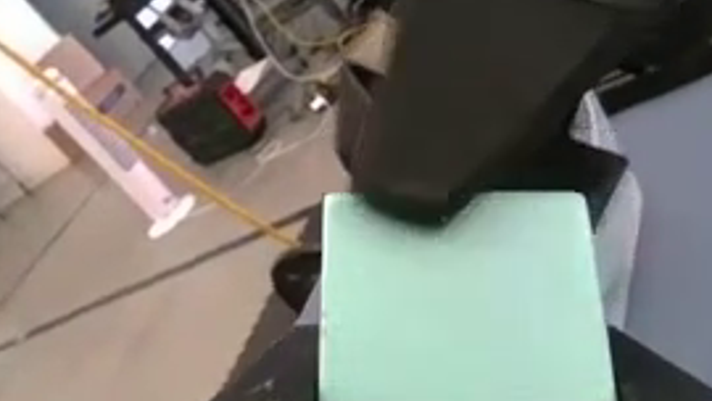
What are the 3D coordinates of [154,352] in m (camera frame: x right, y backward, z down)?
(-0.733, -3.100, 0.553)

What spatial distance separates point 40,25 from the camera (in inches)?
193.94

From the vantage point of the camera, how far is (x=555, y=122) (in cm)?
10.6

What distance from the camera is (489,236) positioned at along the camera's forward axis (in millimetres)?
99

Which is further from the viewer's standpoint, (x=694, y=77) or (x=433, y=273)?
(x=694, y=77)

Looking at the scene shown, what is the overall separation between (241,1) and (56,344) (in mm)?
1949

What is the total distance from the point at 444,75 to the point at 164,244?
13.152 feet

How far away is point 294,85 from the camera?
4411mm

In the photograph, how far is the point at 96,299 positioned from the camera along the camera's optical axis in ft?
13.252

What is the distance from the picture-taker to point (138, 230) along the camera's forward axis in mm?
4414

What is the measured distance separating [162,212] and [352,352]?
426.3cm

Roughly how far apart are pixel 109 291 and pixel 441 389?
409.3 cm

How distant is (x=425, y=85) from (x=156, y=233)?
4.193 metres

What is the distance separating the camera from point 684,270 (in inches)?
15.85

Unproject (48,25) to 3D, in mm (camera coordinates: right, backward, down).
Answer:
(-1719, -4840, -978)

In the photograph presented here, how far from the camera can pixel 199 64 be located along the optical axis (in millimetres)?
4473

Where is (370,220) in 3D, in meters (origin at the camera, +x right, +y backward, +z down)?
(0.002, -0.101, 0.002)

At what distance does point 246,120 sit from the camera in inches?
162.39
